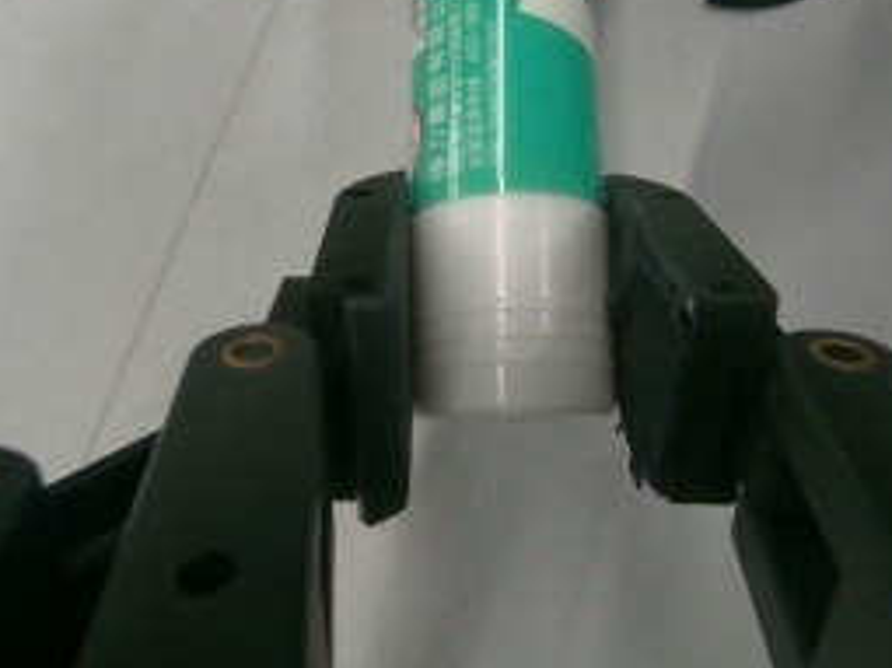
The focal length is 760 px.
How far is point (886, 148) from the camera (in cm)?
14.9
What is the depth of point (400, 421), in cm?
7.7
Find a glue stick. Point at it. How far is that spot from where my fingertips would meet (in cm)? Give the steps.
Where the fingertips would meet: at (488, 278), depth ≈ 10.8 cm
Glue stick: at (508, 187), depth ≈ 8.2 cm
Ahead = object depth - fingertip depth = 8.2 - 10.8 = -2.6 cm
Right of the fingertips ≈ 0.1 cm
Down from the fingertips ≈ -0.9 cm
Total distance = sqrt(ahead^2 + right^2 + down^2) = sqrt((-2.6)^2 + 0.1^2 + (-0.9)^2) = 2.8 cm
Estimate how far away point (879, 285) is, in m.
0.144
